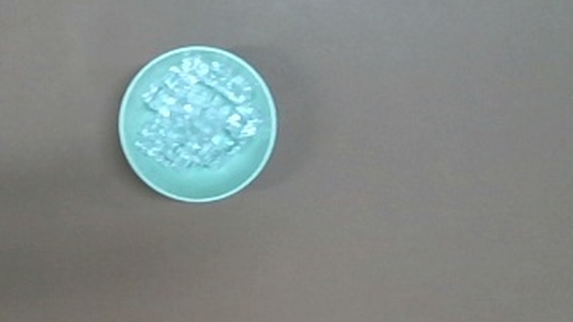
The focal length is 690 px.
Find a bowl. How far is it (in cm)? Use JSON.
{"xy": [129, 124], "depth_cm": 60.4}
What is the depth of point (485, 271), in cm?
66.2
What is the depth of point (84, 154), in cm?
64.9
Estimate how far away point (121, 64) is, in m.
0.633
